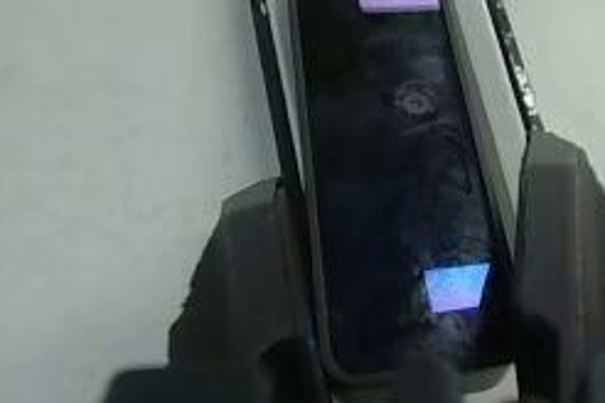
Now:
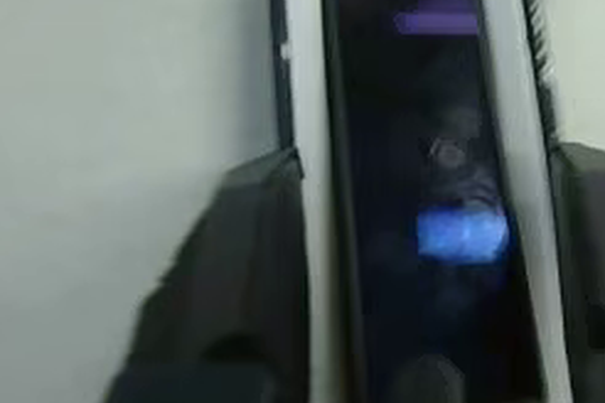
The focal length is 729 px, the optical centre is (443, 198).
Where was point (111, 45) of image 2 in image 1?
[122, 47]
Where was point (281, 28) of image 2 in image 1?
out of view
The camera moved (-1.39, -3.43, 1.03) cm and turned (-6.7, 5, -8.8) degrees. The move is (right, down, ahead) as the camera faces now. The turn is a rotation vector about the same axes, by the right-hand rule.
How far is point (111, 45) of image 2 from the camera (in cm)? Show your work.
Same point in image 1: (122, 47)
Lens distortion: small
With the camera's turn undone = (122, 47) rotated by (6.7, -5, 8.8) degrees = (66, -110)
Parallax in y = -110 - 45 = -155 px
Pixels from centre = -110 - 198 = -308 px
Depth = (focal length × move down - pixels from centre × move ahead) / parallax = (729 × (-3.43) - (-308) × 1.03) / (-155) = (-2500.47 - (-317.24)) / (-155) = -2183.23 / (-155) = 14.1 cm
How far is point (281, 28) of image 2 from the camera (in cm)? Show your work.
Same point in image 1: out of view, so can't triangulate
Depth by eye ≈ 12.0 cm
